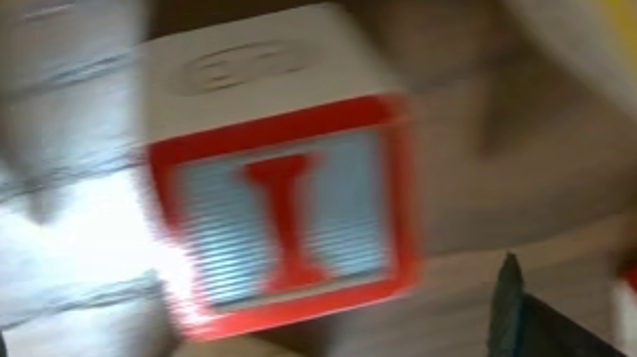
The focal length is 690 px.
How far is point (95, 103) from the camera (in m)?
0.104
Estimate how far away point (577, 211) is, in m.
0.125
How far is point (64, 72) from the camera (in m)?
0.101
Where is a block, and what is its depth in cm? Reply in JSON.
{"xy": [274, 101], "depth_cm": 7.6}
